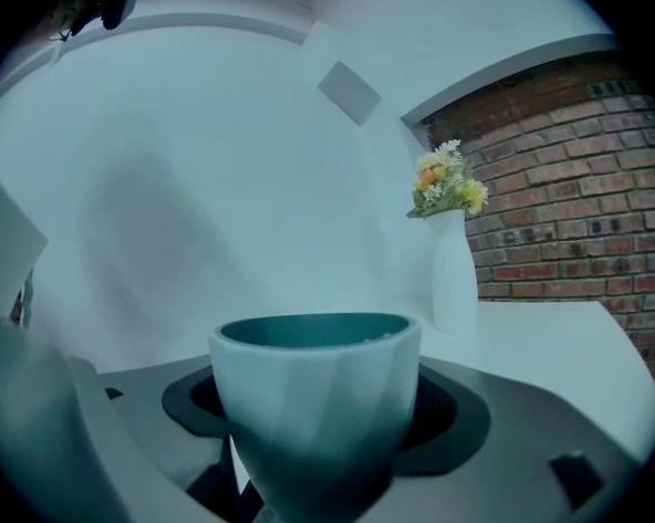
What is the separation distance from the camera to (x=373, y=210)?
0.553 meters

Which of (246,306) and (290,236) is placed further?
(290,236)

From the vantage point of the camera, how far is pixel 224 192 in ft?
1.010

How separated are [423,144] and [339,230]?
49.9 centimetres

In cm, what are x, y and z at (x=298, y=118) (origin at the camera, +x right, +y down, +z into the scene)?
(-8.7, -44.5, 42.2)

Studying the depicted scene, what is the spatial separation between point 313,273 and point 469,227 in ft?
1.850

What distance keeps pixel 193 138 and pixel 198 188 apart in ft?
0.448

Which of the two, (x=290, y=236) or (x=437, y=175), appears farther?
(x=290, y=236)

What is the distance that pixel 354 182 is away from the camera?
51.9cm

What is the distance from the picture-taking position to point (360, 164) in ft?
1.786

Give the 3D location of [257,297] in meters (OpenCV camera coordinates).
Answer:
(-0.148, 0.077, 0.329)

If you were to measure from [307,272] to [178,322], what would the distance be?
29.5cm

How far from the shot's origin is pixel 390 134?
1.556ft

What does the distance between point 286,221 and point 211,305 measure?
0.244m

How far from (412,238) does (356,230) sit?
17.9cm

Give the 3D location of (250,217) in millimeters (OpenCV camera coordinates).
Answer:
(-168, -98, 338)

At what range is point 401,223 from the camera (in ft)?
1.694

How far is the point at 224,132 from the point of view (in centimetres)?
30.5

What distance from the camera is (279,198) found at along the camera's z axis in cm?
37.7

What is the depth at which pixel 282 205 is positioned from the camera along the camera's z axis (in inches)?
15.01

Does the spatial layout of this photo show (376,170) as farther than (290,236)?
Yes

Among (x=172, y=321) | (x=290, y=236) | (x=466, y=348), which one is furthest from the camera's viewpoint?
(x=290, y=236)

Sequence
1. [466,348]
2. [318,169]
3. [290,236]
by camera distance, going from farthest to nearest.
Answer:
[318,169]
[290,236]
[466,348]
